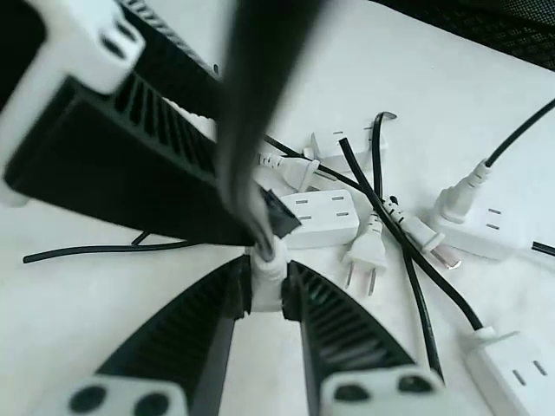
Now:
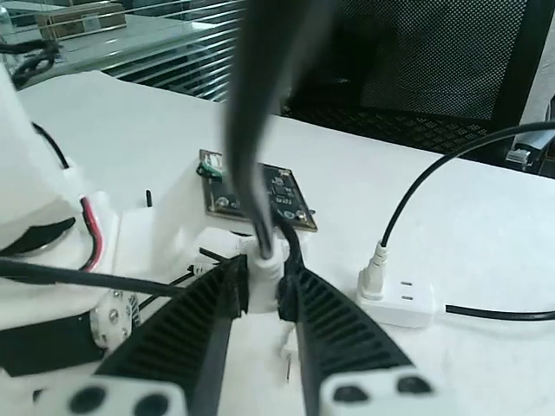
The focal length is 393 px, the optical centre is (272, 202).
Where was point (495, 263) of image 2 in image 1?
out of view
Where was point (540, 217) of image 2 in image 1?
out of view
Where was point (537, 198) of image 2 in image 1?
out of view
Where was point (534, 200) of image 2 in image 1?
out of view
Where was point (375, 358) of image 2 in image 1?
on the gripper
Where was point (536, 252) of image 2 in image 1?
out of view
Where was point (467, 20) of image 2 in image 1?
out of view
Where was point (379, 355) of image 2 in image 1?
on the gripper
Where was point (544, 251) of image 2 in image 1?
out of view
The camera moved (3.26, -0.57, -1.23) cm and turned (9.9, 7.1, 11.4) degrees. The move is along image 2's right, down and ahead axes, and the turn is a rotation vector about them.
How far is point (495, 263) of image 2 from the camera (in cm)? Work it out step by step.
Same point in image 1: out of view, so can't triangulate
Depth by eye: about 26.9 cm
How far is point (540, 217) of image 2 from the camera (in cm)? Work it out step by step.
Same point in image 1: out of view, so can't triangulate
Depth by eye: about 30.5 cm
